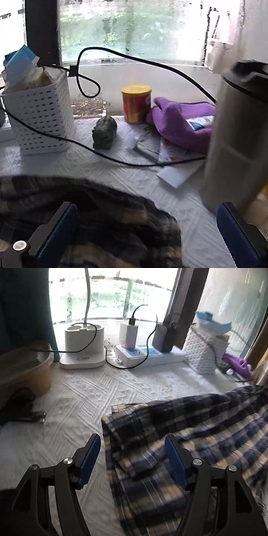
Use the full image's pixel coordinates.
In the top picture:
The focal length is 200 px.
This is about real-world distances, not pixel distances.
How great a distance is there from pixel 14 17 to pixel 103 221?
2.115 metres

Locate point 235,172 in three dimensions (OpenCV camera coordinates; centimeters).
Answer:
(9.4, 3.5, 16.2)

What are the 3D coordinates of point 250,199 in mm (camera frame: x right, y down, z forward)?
(125, 68, 175)

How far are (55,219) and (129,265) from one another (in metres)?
0.067

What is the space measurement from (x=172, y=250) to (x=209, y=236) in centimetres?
8.0

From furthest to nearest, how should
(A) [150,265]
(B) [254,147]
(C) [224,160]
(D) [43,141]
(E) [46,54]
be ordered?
(E) [46,54] → (D) [43,141] → (C) [224,160] → (B) [254,147] → (A) [150,265]

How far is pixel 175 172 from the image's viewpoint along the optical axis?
0.253m

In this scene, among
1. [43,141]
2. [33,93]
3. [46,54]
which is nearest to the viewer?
[33,93]

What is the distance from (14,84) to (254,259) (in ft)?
1.052

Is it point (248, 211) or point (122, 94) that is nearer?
point (248, 211)

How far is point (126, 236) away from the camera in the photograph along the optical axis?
0.444ft

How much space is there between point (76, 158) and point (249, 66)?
26.3cm

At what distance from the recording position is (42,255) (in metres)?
0.064

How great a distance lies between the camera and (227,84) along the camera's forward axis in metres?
0.141

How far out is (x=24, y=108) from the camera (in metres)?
0.259

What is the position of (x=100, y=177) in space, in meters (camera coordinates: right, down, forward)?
(-0.046, 0.059, 0.263)

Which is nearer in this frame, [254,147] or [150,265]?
[150,265]

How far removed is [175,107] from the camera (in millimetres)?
269

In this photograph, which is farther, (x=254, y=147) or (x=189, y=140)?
(x=189, y=140)

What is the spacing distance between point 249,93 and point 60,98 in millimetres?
250

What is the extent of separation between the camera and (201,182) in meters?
0.246

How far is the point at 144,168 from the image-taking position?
0.274 metres

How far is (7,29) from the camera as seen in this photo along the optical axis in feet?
4.764
